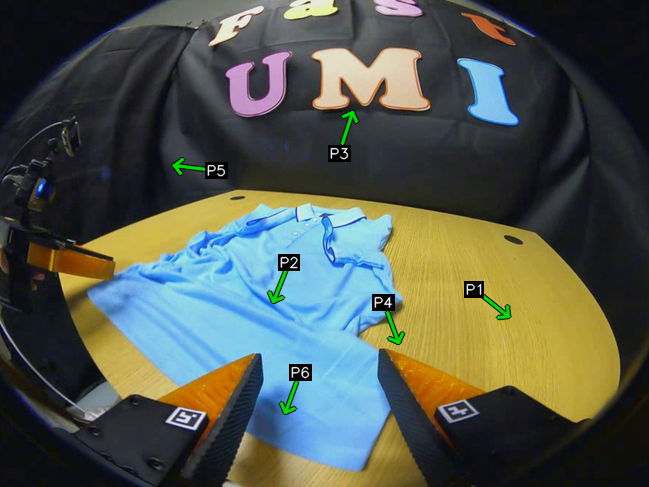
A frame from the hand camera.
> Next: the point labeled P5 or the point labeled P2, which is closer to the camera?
the point labeled P2
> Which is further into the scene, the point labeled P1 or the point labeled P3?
the point labeled P3
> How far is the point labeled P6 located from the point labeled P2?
about 5.6 inches
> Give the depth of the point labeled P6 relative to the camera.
about 5.1 inches
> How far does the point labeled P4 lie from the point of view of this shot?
about 8.0 inches
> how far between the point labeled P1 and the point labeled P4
about 6.7 inches
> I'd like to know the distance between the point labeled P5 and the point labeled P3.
about 30.8 inches
